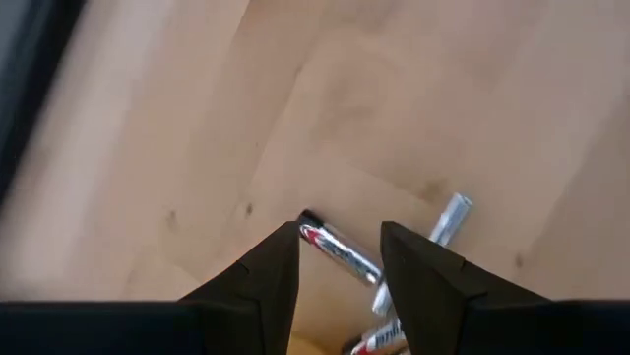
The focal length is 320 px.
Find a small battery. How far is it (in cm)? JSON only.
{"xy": [322, 236], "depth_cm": 16.9}
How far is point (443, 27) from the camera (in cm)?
16.0
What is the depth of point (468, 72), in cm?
15.7
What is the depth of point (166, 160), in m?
0.201
